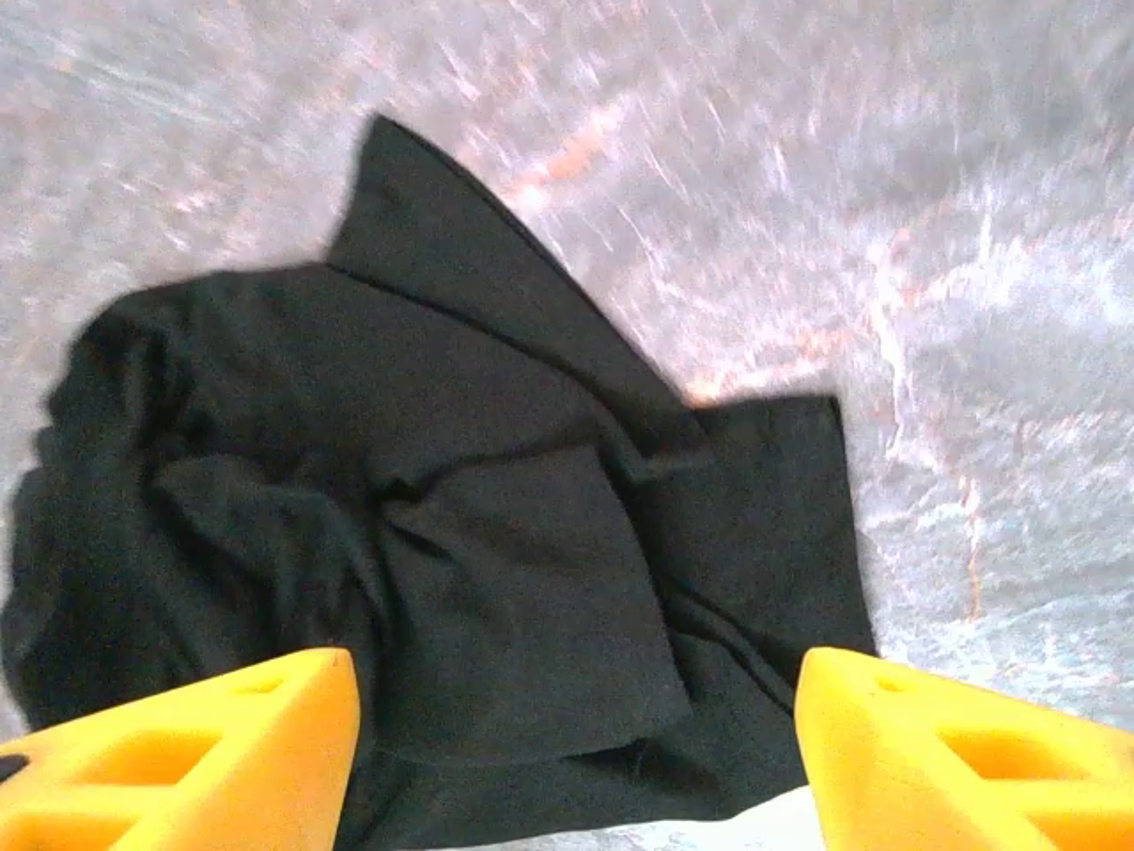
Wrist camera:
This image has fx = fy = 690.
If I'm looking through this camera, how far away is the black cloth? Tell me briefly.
Looks like 9.0 in.

